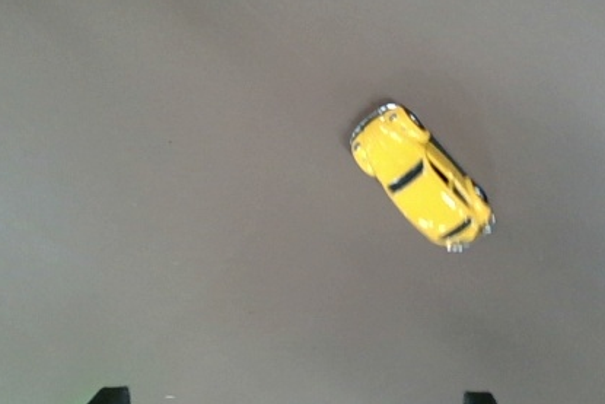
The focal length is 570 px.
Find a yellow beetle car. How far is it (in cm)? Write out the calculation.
Pixel: (395, 150)
Endpoints: (366, 117), (475, 238)
Span in the image = sqrt((475 - 366)**2 + (238 - 117)**2) = 163 px
Real span ~ 10.8 cm
Distance = focal length * real span / span in the image = 570 * 10.8 / 163 = 37.8 cm
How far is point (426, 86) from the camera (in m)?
0.359
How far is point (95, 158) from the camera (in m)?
0.417
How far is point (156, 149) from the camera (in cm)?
40.6
